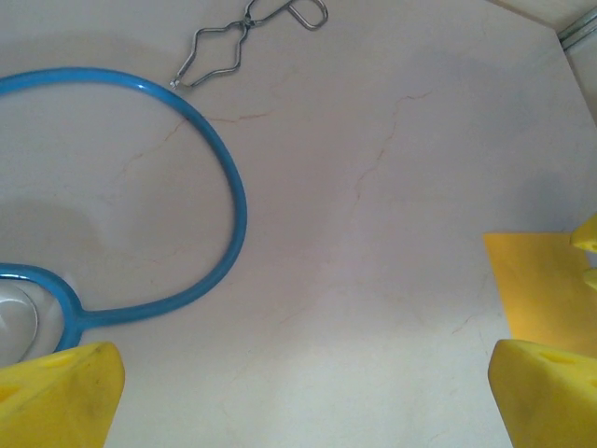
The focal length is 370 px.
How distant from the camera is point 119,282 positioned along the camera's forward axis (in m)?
0.222

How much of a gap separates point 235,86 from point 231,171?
0.084 metres

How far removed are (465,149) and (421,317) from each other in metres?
0.220

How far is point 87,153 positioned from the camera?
0.777 feet

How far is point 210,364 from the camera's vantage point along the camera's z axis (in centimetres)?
23.0

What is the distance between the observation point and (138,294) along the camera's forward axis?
0.735ft

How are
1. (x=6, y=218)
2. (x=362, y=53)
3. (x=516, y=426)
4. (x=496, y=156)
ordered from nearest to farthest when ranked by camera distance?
(x=516, y=426) < (x=6, y=218) < (x=362, y=53) < (x=496, y=156)

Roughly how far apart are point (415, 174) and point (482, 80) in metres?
0.233

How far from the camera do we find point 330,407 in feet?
0.842

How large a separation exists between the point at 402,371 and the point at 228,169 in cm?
21.0

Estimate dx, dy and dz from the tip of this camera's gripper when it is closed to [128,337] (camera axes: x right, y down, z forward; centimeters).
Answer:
(-10.2, 3.2, 12.1)

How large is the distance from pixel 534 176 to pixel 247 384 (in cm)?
45.6

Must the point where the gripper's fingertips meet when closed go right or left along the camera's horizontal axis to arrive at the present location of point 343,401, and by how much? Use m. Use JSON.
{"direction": "right", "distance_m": 0.031}

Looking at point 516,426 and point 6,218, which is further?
point 6,218

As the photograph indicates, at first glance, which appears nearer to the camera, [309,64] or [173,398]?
[173,398]

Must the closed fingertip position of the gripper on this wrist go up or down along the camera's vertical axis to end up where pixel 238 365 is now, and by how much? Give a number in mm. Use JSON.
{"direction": "down", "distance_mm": 57}

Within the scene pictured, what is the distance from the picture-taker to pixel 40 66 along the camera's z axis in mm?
241

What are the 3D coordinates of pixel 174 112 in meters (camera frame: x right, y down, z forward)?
(-0.093, -0.083, 0.274)

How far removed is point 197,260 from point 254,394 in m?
0.095

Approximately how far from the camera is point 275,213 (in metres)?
0.287

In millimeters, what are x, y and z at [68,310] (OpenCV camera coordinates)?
(-126, 47, 198)

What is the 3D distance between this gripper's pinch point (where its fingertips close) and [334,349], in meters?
0.190

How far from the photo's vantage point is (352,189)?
0.331 metres

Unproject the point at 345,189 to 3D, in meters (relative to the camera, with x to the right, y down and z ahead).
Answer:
(0.041, -0.030, 0.327)

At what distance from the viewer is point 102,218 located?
0.229 metres

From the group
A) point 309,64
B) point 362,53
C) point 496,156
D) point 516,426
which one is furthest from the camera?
point 496,156
